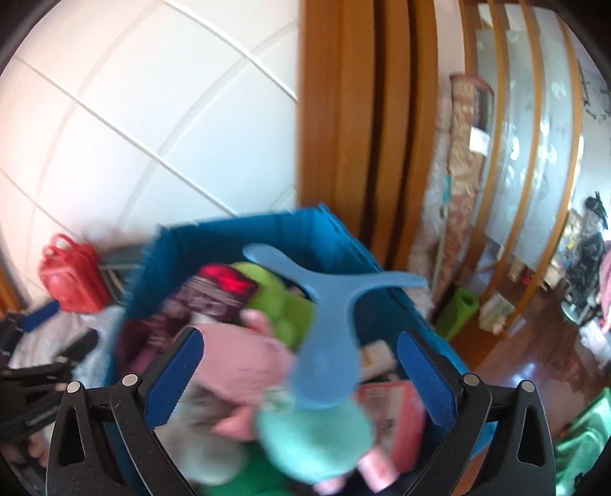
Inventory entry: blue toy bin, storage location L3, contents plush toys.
[request] Estimate how far from the lens the spot at (151, 97) is. [centimetres]
[reply] The spot at (151, 97) sits about 46.5 cm away.
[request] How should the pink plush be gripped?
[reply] Gently, around its soft body.
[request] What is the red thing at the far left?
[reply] It is a small red bag with a handle on top.
[request] For the log: distance between the spot at (113, 195) and the green roll at (458, 313) (centimetres)?
[reply] Estimated: 156.1 cm.
[request] depth from camera for the point at (214, 237)
[centimetres]
[reply] 54.1 cm from the camera.
[request] Depth estimate for the green roll at (458, 313), please. [centimetres]
[reply] I'd estimate 98.2 cm.
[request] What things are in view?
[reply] Plush toys, a blue bin, a light-blue Y-shaped object, a red bag, a rolled rug, a green roll, wooden slats.
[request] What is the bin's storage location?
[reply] L3
